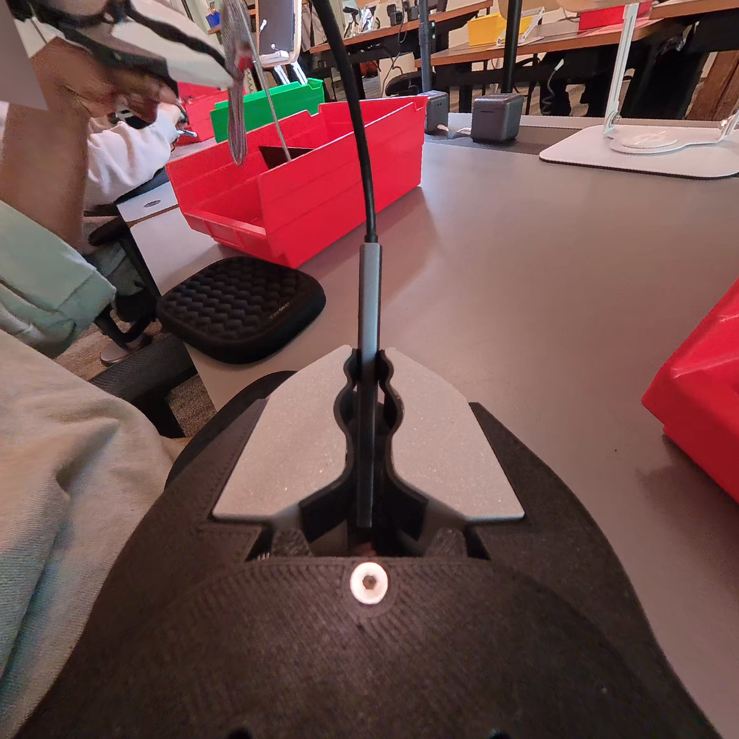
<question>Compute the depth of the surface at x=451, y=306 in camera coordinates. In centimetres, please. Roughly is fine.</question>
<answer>28 centimetres</answer>
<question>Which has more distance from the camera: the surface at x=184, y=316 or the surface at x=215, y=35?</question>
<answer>the surface at x=215, y=35</answer>
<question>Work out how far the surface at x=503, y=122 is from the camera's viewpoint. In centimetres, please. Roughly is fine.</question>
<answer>52 centimetres</answer>
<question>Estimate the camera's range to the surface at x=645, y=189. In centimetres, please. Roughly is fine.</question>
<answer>35 centimetres</answer>
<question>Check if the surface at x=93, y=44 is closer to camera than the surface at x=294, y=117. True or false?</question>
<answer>true</answer>
